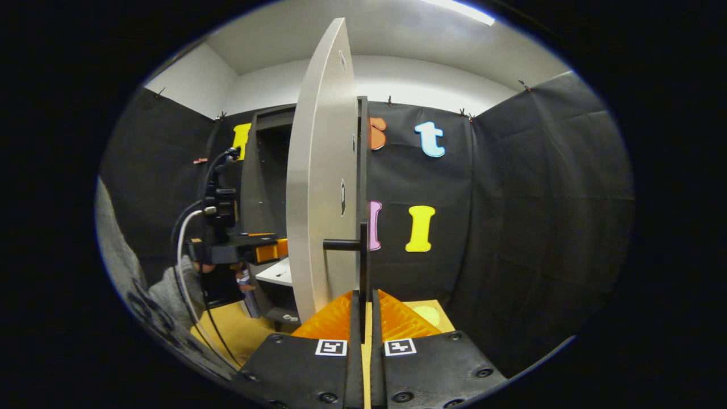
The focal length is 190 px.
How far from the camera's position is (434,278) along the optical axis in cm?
100.6

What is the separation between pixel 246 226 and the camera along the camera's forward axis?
1.563 ft

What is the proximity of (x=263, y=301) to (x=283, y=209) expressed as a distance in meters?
0.428

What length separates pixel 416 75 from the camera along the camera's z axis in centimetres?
102.6

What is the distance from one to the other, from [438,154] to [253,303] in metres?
1.324

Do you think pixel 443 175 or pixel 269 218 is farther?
pixel 443 175

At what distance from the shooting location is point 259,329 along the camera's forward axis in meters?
0.532

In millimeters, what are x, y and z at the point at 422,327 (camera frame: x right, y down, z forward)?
(30, 70, 72)

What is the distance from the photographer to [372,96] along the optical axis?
3.340 ft

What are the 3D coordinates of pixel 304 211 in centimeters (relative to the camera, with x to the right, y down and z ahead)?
(-3.6, 0.2, 10.3)

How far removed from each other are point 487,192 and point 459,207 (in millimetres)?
198

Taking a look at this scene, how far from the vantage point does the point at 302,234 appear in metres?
0.103

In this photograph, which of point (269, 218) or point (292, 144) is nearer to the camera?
point (292, 144)

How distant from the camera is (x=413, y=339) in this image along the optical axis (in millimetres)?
58

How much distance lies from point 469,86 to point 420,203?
1.272 m

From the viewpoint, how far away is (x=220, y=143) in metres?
0.881

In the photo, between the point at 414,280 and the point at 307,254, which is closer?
the point at 307,254
